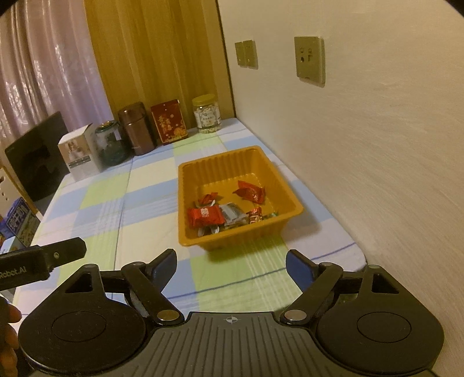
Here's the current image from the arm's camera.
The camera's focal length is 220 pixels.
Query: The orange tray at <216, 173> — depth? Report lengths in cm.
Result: Approximately 55.6 cm.
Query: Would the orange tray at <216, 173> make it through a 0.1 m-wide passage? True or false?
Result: False.
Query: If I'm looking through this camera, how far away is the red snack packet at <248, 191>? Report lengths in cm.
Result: It's about 47.6 cm away.
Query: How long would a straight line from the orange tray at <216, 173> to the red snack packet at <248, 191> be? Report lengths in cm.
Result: My estimate is 12.1 cm.
